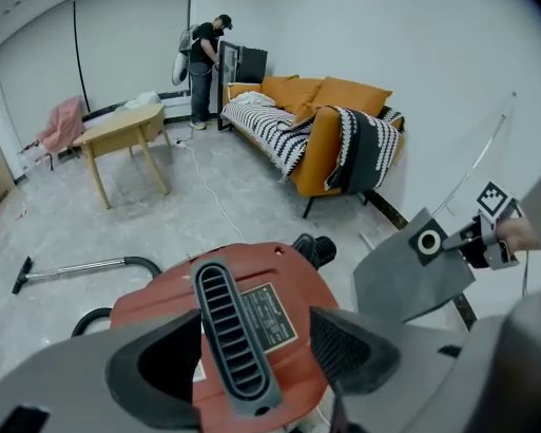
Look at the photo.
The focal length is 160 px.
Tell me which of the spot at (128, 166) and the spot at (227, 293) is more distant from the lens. The spot at (128, 166) is deeper.
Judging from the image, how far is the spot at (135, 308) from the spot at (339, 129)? About 73.0 cm.
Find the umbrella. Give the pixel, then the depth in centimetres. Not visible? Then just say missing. missing
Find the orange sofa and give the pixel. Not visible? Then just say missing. (326, 124)
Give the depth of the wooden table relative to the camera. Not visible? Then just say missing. 57.8 cm, roughly.
